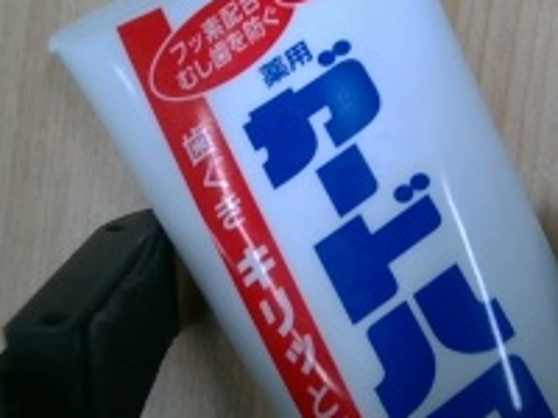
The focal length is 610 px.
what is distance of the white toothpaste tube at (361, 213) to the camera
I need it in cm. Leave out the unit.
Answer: 7.2
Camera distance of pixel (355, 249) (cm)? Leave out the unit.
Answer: 7.6
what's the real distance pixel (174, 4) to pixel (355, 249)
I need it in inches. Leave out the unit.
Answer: 1.6
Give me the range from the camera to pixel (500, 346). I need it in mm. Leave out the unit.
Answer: 74
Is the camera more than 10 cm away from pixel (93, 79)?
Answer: no
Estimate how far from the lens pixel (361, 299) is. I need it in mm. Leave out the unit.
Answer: 81
